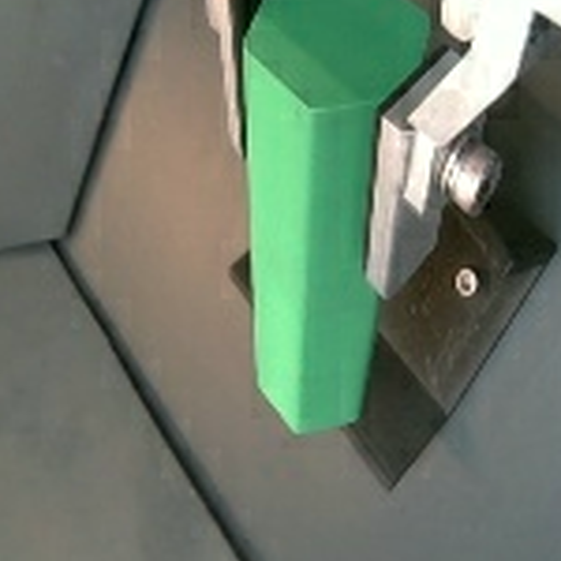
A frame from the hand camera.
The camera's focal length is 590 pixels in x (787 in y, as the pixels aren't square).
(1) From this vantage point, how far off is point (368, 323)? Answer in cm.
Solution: 15.7 centimeters or so.
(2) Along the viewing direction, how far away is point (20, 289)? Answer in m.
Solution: I'd say 0.443 meters.
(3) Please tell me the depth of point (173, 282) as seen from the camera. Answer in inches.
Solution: Point (173, 282) sits about 15.3 inches away.
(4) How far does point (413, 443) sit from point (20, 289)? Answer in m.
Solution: About 0.314 meters.
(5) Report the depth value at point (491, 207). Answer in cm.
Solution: 23.3 centimeters or so.
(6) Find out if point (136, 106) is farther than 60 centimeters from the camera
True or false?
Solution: false
